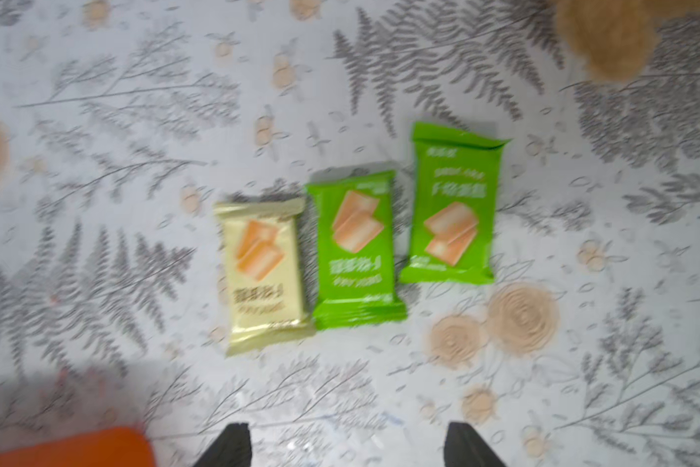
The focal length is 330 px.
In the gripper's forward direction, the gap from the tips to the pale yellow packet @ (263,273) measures 107 mm.
